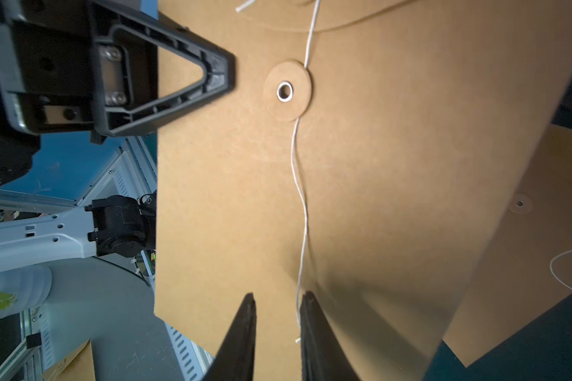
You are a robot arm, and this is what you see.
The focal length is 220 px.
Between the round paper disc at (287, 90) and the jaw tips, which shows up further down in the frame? the jaw tips
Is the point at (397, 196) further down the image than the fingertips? no
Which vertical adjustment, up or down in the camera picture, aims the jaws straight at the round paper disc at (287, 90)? up
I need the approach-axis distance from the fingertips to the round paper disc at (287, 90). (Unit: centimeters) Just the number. 3.9
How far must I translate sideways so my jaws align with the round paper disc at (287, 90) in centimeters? right 0.5
